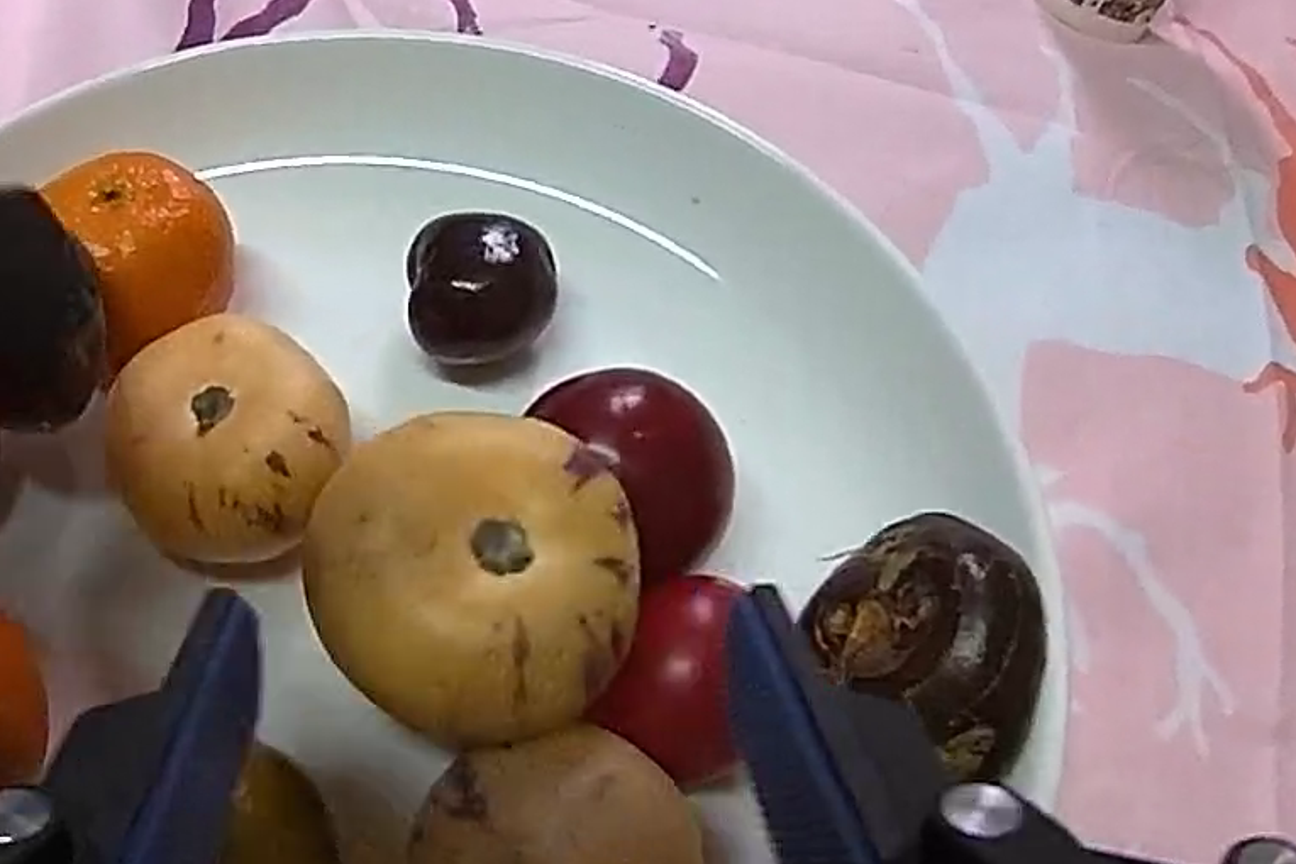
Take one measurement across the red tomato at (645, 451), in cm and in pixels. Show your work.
Real span ≈ 3.4 cm
Edges: (590, 373), (711, 544)
Span in pixels = √((711 - 590)² + (544 - 373)²) = 209 px
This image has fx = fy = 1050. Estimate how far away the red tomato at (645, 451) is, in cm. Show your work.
Depth = focal length × real span / span in pixels = 1050 × 3.4 / 209 = 17.1 cm
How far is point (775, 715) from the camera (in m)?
0.098
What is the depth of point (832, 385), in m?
0.198
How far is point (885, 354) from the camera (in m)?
0.193
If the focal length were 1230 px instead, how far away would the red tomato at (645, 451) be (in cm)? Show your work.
Depth = focal length × real span / span in pixels = 1230 × 3.4 / 209 = 20.0 cm
